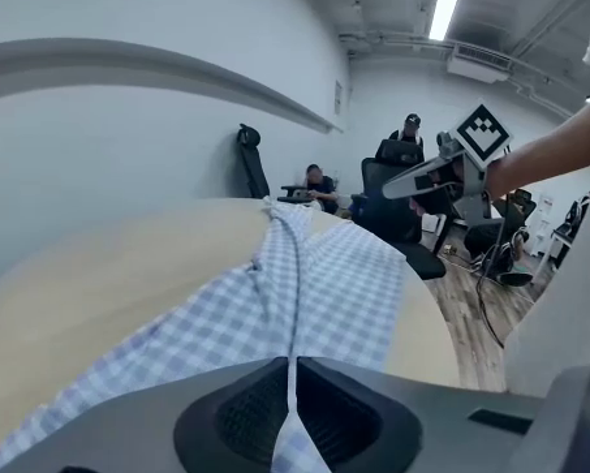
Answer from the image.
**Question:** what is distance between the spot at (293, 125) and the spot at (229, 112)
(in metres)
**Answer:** 1.04 m

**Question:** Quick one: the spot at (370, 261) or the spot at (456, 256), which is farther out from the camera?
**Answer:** the spot at (456, 256)

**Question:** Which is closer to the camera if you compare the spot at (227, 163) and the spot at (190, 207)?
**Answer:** the spot at (190, 207)

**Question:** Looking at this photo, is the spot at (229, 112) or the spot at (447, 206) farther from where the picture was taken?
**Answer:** the spot at (229, 112)

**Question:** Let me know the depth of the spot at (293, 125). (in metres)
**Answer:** 2.19 m

